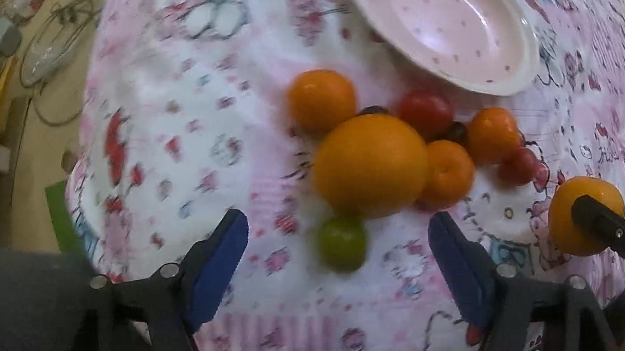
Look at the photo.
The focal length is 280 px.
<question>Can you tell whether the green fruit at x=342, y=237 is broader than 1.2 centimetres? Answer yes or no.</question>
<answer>Yes</answer>
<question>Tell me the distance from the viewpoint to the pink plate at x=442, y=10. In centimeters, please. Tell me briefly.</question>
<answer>About 23.8 centimetres from the camera.</answer>
